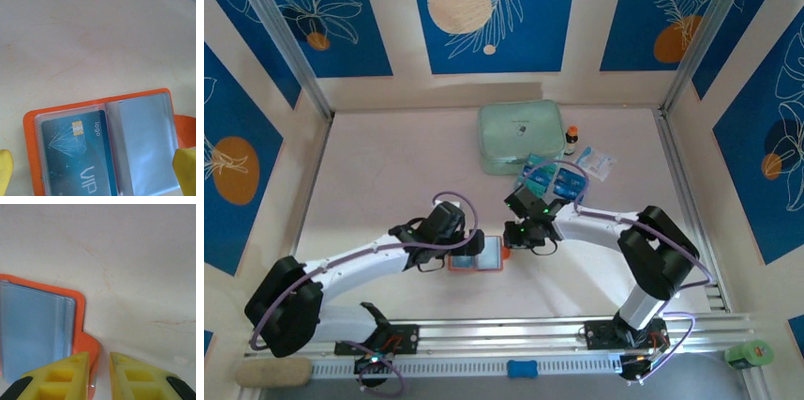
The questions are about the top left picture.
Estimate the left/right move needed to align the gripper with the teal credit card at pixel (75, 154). Left by 0.011 m
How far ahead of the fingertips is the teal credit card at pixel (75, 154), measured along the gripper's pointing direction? Roughly 0.013 m
